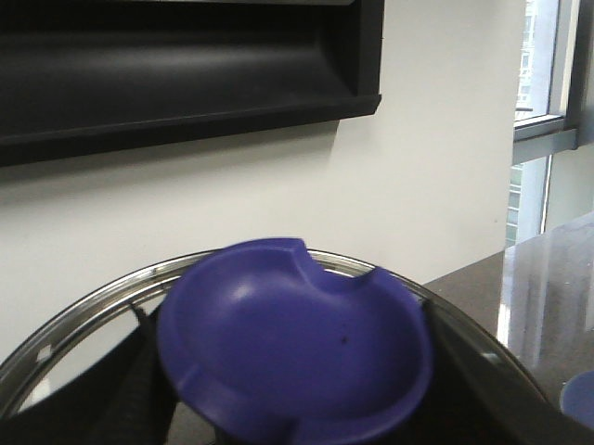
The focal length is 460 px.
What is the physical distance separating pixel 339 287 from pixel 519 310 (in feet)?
2.19

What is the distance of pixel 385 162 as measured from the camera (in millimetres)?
657

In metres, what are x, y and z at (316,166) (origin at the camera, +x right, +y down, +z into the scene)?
(0.024, -0.049, 0.595)

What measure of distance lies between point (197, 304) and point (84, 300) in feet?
0.29

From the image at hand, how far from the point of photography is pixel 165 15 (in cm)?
44.3

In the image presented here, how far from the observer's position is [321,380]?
89mm

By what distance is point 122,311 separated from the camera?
17.2 centimetres

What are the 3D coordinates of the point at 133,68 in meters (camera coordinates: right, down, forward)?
(-0.150, -0.124, 0.421)

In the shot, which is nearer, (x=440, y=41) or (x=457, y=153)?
(x=440, y=41)

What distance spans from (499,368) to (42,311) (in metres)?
0.47

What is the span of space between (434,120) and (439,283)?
0.868 ft

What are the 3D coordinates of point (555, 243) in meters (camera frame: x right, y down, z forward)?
(0.485, 0.074, 0.869)

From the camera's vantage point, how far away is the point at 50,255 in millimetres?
443

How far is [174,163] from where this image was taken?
492 millimetres

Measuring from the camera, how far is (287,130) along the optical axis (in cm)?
56.4

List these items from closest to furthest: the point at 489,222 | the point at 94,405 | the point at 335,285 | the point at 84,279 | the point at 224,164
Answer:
the point at 94,405 < the point at 335,285 < the point at 84,279 < the point at 224,164 < the point at 489,222

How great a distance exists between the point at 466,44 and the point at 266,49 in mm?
351

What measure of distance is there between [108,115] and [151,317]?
13.64 inches

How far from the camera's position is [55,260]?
44.6cm

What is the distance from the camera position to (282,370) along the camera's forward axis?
3.56 inches

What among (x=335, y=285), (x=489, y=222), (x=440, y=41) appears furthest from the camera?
(x=489, y=222)

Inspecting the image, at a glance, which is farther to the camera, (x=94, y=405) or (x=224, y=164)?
(x=224, y=164)

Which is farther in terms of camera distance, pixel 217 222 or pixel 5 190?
pixel 217 222
